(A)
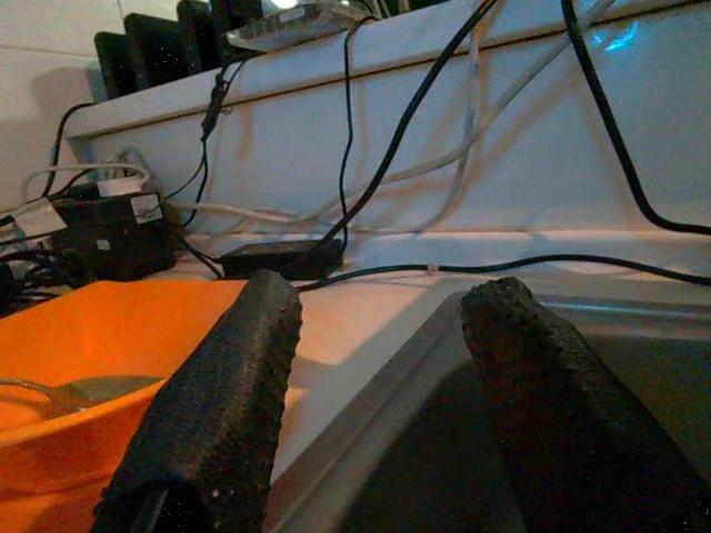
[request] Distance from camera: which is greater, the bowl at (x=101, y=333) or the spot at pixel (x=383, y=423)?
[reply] bowl at (x=101, y=333)
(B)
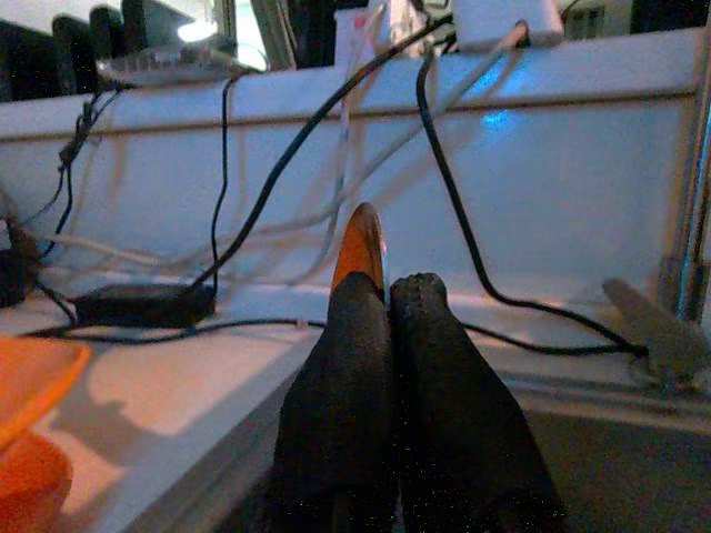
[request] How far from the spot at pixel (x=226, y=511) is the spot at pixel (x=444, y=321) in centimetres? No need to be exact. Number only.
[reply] 20
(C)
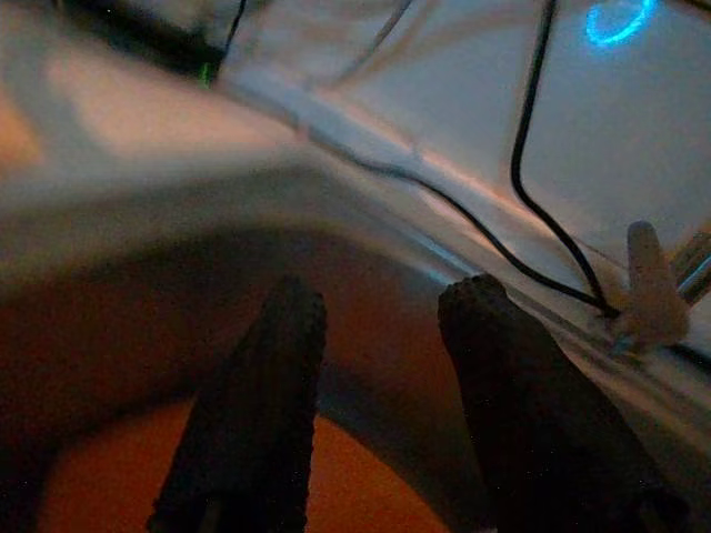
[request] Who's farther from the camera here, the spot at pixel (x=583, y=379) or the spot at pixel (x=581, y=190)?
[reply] spot at pixel (x=581, y=190)
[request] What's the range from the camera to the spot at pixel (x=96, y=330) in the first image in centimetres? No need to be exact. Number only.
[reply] 31
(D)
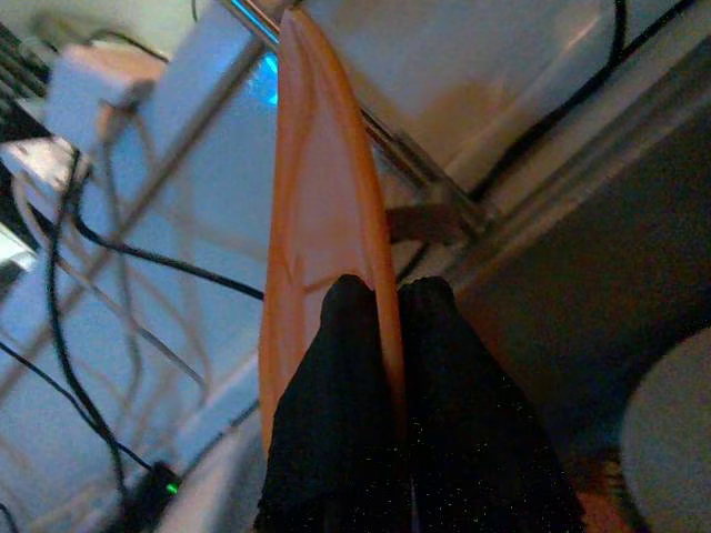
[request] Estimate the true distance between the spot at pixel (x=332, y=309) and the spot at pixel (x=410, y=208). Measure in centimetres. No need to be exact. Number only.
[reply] 21
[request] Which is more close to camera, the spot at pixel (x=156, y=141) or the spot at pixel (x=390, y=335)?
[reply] spot at pixel (x=390, y=335)
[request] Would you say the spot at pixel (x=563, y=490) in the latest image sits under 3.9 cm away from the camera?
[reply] No.
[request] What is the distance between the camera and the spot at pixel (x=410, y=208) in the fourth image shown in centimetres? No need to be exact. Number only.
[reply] 28
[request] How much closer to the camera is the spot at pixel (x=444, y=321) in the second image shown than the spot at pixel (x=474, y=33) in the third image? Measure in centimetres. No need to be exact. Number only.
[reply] 25
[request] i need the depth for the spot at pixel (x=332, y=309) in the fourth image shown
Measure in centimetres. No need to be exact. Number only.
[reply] 8
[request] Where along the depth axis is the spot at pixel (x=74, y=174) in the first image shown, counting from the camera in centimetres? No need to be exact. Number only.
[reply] 69
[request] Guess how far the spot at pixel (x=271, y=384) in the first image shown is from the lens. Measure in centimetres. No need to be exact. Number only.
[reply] 7
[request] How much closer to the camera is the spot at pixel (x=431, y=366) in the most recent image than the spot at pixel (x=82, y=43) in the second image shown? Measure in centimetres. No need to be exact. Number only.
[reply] 51
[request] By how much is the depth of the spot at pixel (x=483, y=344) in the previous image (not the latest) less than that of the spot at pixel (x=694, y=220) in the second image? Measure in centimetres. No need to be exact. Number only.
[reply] 21
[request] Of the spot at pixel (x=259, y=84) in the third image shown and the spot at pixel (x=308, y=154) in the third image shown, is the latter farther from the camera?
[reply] No.
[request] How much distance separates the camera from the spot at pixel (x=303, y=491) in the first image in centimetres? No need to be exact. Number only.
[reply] 19
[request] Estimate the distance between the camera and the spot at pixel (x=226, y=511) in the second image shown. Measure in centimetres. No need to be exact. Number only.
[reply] 22
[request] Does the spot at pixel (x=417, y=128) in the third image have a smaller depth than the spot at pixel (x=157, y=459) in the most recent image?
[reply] Yes.
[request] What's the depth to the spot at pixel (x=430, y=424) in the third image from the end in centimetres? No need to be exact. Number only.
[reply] 6
